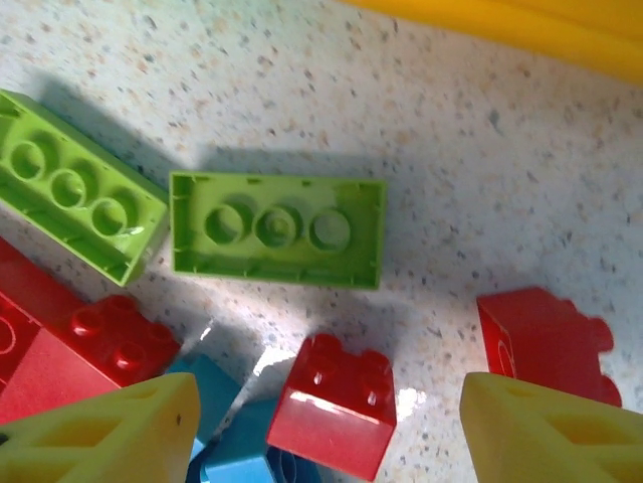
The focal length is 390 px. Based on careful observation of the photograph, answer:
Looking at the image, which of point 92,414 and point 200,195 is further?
point 200,195

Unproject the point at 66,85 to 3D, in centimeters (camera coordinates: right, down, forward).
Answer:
(-8.6, -5.4, 13.0)

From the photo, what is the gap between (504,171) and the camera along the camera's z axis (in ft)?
0.384

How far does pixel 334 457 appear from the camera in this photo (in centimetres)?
10.8

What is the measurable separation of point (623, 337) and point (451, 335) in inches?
2.03

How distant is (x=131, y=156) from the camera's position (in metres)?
0.132

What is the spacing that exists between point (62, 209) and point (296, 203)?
0.259 ft

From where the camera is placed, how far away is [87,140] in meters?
0.125

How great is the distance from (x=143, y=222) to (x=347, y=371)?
8.0cm

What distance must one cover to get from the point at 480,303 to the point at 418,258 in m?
0.023

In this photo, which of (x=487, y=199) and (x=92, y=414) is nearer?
(x=92, y=414)

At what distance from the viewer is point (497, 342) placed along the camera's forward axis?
0.108 m

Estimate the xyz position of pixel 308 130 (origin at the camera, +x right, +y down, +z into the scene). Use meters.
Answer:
(-0.004, -0.036, 0.122)

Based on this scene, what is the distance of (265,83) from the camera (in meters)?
0.122

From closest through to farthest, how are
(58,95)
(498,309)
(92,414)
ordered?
(92,414) < (498,309) < (58,95)

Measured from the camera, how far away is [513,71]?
0.112 metres

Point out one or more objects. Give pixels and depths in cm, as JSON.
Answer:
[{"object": "small red lego", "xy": [334, 415], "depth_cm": 10.6}]

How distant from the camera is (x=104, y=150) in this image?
0.434ft
